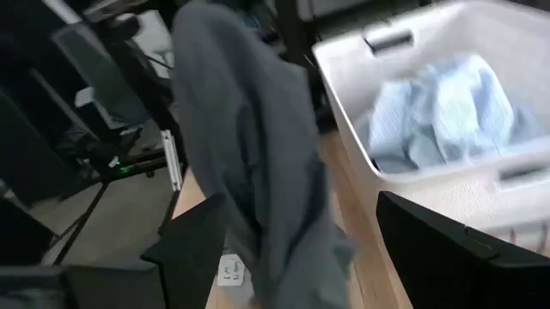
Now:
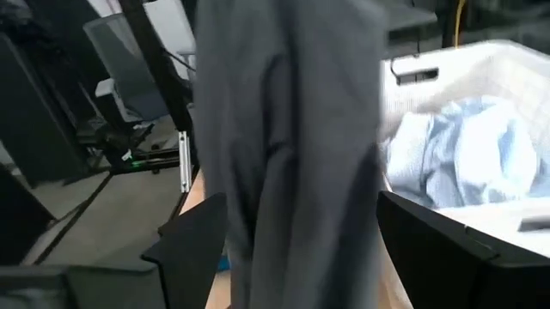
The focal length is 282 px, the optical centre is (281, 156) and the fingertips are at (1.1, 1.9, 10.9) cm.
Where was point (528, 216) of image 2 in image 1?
[507, 166]
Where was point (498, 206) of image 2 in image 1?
[478, 161]
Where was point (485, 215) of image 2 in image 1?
[462, 170]
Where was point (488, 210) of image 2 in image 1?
[468, 166]
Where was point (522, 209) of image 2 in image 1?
[500, 160]
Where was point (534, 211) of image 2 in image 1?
[512, 160]
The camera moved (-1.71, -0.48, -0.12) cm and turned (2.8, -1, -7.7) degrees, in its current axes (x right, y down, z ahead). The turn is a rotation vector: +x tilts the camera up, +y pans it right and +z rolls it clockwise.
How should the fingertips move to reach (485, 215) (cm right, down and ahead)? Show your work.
Match in image 1: (462, 170)
Lens distortion: small
Without the rotation = (462, 170) rotated by (-2.8, 1, 7.7) degrees = (466, 209)
Disparity in x = 466 - 485 = -19 px
Pixels from centre = 466 - 281 = 185 px
Depth = (focal length · move right - pixels from centre · move ahead) / disparity = (282 · (-1.71) - 185 · (-0.12)) / (-19) = (-482.22 - (-22.2)) / (-19) = -460.02 / (-19) = 24.2 cm
Right of the camera ≈ 17.8 cm
Down from the camera ≈ 5.1 cm
Offset = (right, down, depth) - fingertips = (17.8, 5.1, 24.2) - (1.1, 1.9, 10.9) = (16.7, 3.2, 13.3) cm
Between the fingers? no
